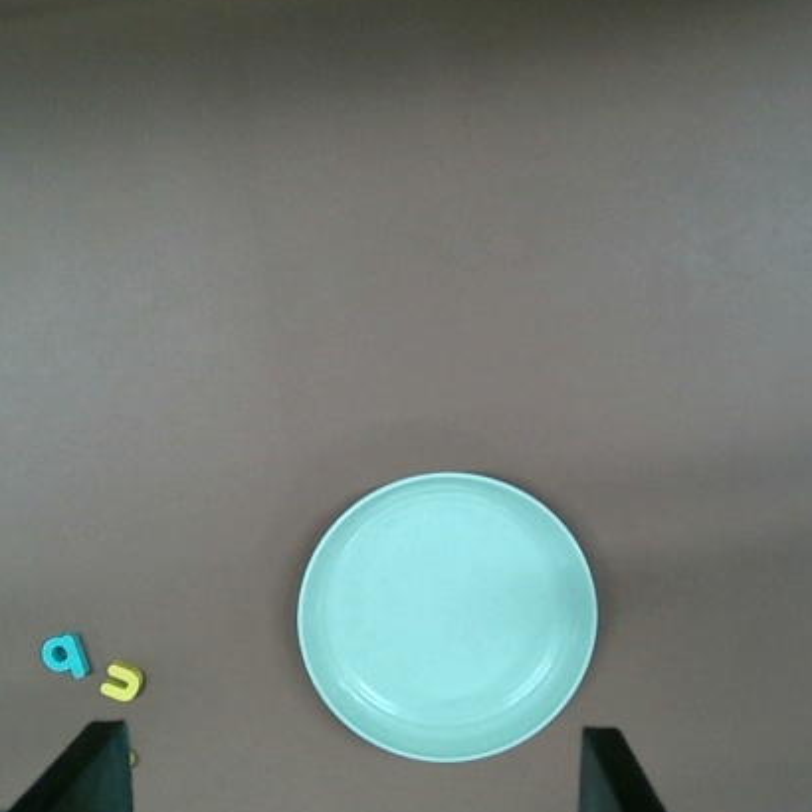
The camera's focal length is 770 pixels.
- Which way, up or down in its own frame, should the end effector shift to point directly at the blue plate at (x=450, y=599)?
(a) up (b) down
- (b) down
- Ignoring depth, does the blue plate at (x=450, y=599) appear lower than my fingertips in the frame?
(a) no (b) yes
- (a) no
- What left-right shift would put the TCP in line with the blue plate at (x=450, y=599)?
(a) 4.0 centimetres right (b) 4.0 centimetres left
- (a) 4.0 centimetres right
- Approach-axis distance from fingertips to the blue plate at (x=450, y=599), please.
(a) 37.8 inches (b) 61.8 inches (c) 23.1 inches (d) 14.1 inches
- (d) 14.1 inches
